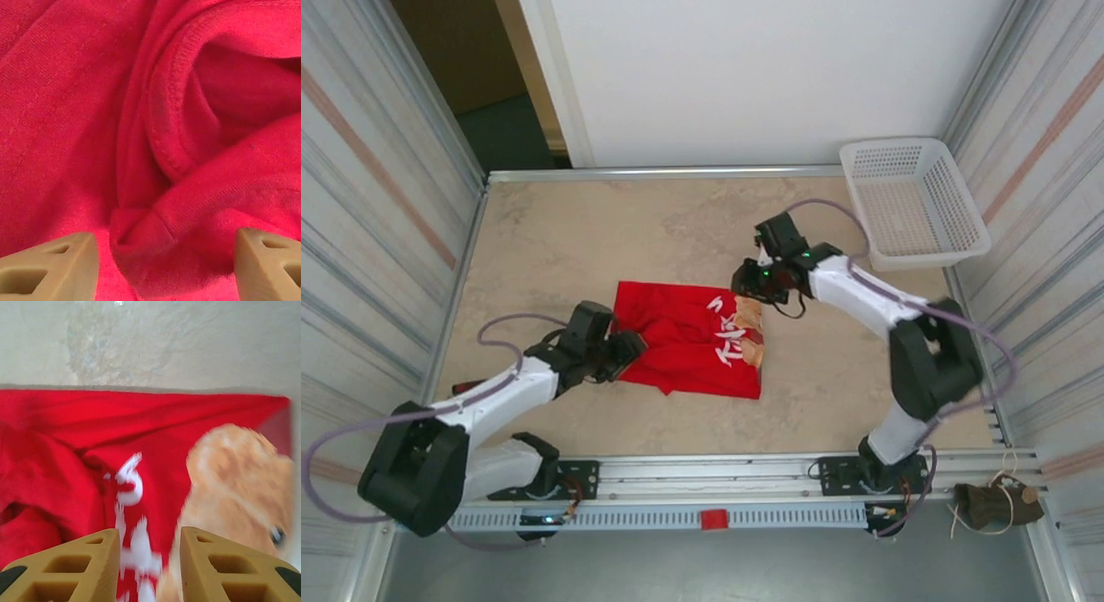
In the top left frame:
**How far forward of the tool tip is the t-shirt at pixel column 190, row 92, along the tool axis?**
26 millimetres.

